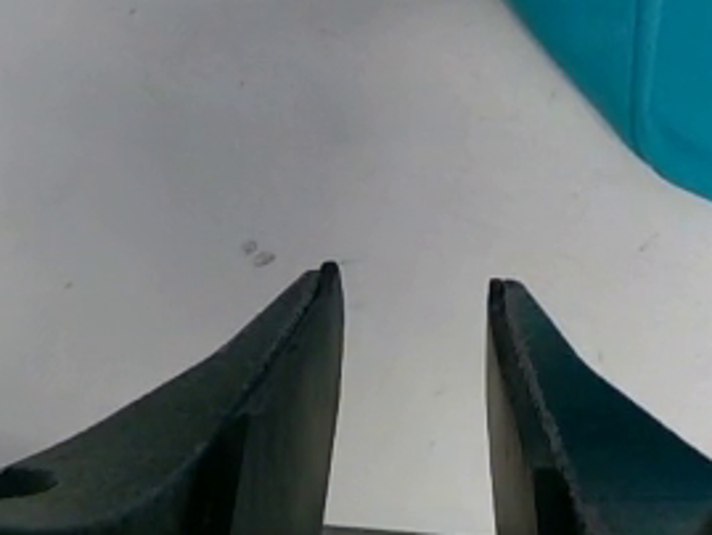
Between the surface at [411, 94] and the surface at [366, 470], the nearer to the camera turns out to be the surface at [411, 94].
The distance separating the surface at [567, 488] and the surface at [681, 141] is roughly 203 mm.
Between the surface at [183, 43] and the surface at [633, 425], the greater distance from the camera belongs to the surface at [183, 43].
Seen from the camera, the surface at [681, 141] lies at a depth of 261 mm.
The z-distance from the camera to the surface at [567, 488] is 76 mm.
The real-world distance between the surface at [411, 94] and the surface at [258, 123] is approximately 35 mm.
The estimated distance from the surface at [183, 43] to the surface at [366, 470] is 143 mm.
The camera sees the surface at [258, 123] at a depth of 225 mm.
